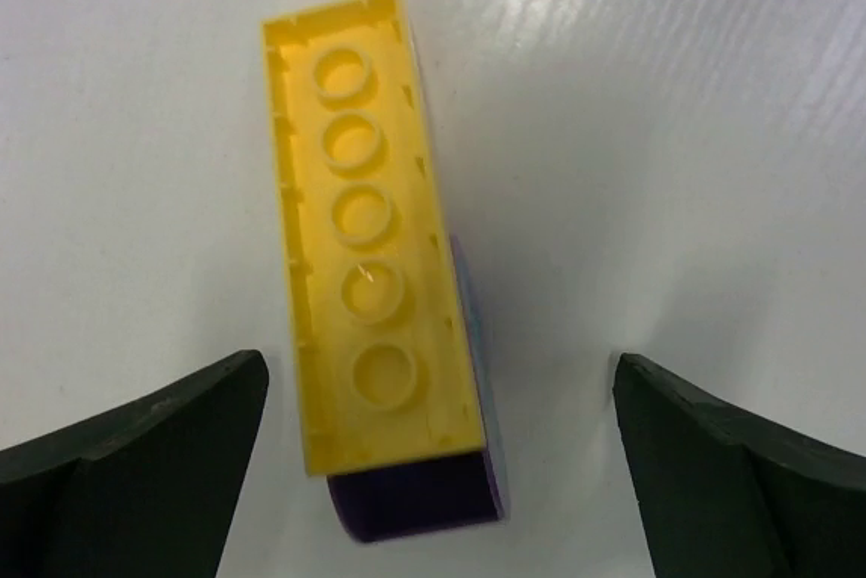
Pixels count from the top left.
how wide would u say the long yellow lego located at <387, 388> is
(A) 3 cm
(B) 5 cm
(C) 1 cm
(D) 2 cm
A
Guess the length of the long yellow lego located at <387, 388>.
(A) 2 cm
(B) 1 cm
(C) 5 cm
(D) 10 cm
D
